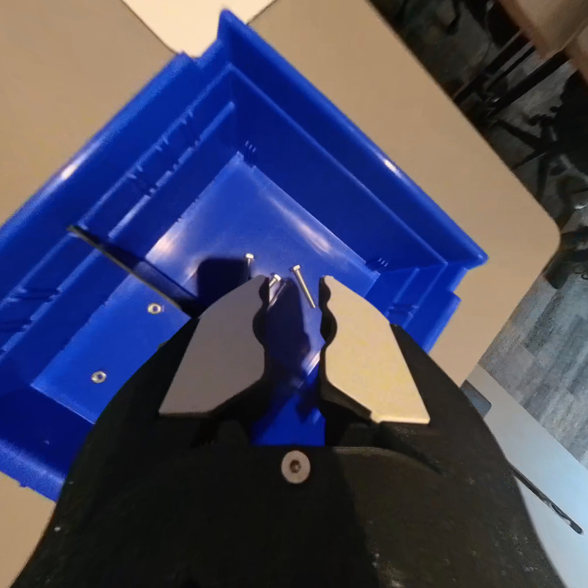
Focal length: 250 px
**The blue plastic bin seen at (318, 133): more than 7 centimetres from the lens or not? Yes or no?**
Yes.

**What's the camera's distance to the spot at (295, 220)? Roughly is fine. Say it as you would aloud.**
Twenty-four centimetres.

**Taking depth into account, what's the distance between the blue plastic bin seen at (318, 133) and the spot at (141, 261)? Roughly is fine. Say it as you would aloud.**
Seventeen centimetres.

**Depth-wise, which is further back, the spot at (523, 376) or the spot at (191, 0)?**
The spot at (523, 376).

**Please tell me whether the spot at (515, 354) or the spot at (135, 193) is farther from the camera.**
The spot at (515, 354).

